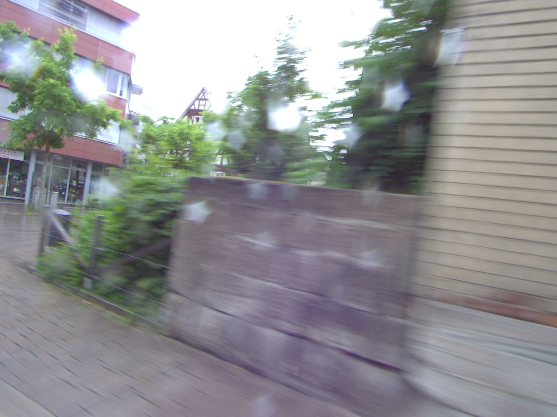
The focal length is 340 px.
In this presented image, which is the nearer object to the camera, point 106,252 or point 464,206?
point 464,206

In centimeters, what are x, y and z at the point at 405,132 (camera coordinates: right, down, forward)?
(113, -65, 310)

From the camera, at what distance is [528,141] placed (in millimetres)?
2157

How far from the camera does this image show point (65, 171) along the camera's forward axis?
2554cm

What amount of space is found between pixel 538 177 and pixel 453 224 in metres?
0.54

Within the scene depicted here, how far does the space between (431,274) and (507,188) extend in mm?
704

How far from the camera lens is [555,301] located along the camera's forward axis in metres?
2.04

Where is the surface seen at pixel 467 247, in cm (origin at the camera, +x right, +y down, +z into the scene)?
(125, 25, 227)

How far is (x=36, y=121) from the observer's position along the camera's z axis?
47.7ft

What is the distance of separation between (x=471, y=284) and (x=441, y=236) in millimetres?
352

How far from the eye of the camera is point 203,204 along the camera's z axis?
3.50 meters

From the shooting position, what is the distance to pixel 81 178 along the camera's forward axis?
22.0 m

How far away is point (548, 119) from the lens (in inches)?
83.6

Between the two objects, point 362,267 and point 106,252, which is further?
point 106,252

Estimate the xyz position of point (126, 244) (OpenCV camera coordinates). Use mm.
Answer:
(-2015, 465, 4540)

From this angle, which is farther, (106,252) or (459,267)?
(106,252)

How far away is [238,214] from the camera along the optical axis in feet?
10.6

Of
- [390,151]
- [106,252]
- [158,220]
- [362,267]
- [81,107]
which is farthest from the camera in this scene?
[81,107]

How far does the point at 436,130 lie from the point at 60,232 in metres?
5.36

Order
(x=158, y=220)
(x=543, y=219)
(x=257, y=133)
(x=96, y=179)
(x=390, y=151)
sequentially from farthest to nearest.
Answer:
(x=96, y=179)
(x=257, y=133)
(x=158, y=220)
(x=390, y=151)
(x=543, y=219)

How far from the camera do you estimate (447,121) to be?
7.77ft

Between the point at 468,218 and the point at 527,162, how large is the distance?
0.46 metres

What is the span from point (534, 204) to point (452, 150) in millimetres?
574
